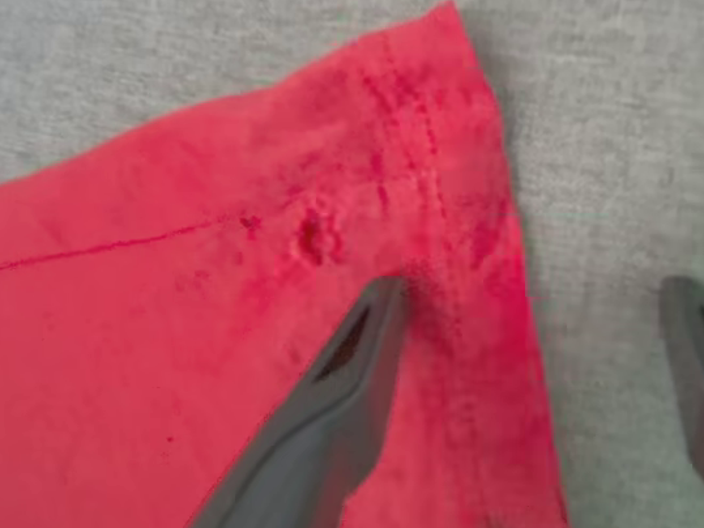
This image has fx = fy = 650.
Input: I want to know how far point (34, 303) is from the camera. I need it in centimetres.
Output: That's 14.7 centimetres.
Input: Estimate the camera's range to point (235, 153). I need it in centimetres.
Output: 12.1 centimetres from the camera.
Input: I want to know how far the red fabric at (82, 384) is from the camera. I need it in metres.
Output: The red fabric at (82, 384) sits about 0.143 metres away.
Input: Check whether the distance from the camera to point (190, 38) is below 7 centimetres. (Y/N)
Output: N.
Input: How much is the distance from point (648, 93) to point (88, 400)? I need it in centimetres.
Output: 12.1 centimetres or so.
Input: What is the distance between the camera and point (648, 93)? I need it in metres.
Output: About 0.092 metres.
